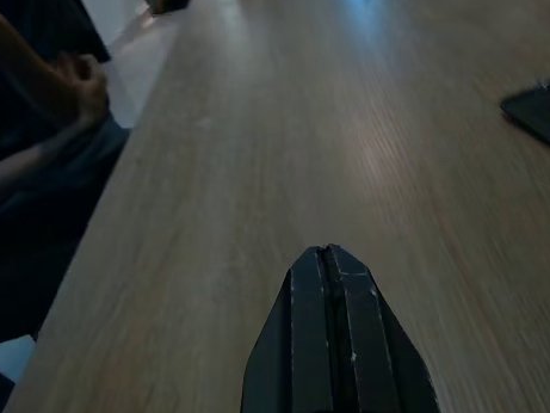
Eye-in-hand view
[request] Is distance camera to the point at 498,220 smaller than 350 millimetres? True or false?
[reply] True.
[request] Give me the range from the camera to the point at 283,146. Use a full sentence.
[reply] The photo places the point at 283,146 at a depth of 385 millimetres.
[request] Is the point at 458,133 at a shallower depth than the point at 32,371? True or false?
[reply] False.
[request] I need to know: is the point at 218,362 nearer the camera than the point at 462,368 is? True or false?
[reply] False.
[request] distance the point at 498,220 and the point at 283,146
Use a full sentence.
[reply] The estimated distance from the point at 283,146 to the point at 498,220 is 179 millimetres.
